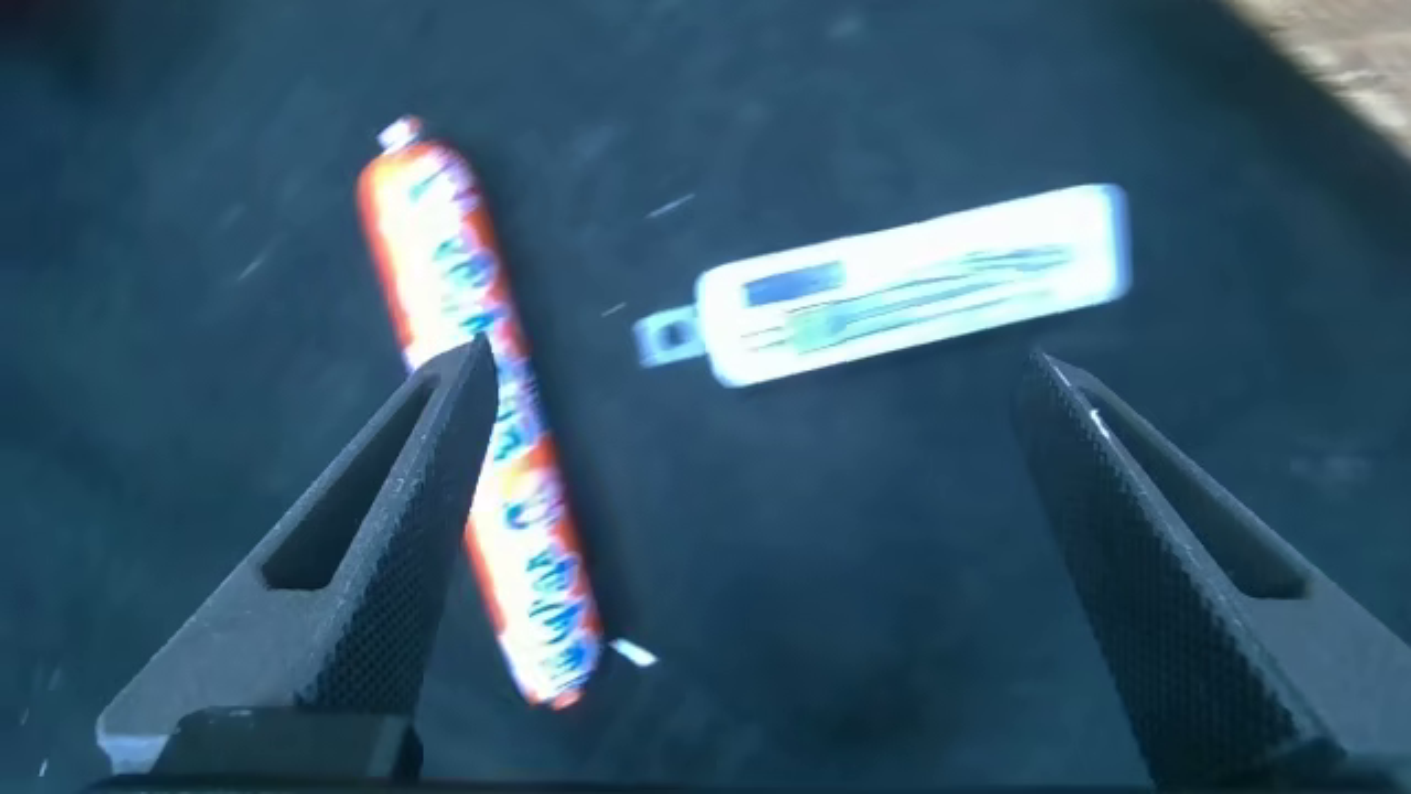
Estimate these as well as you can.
The longest side of the flat white packet is approximately 14.1 cm.
The flat white packet appears at a camera distance of 21.7 cm.
In reality, the flat white packet is 3.7 cm wide.
By my estimate, the sausage is 20.3 cm from the camera.
